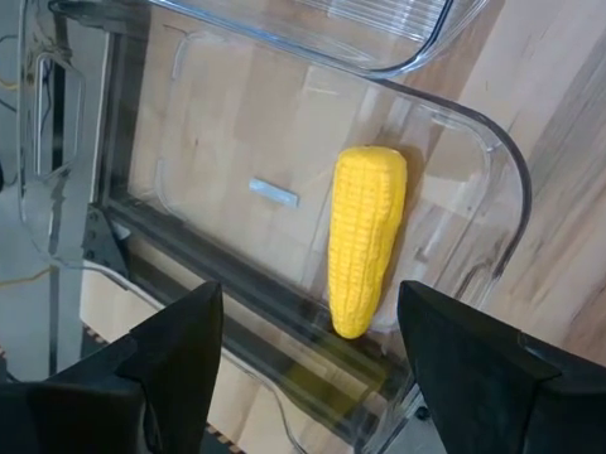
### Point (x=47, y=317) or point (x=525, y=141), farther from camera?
point (x=47, y=317)

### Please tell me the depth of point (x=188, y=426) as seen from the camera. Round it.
3 inches

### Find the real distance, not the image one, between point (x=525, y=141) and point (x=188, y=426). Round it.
8 inches

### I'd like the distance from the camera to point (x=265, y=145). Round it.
11 inches

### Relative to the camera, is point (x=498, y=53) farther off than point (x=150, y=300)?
no

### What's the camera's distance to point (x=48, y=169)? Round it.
11 inches

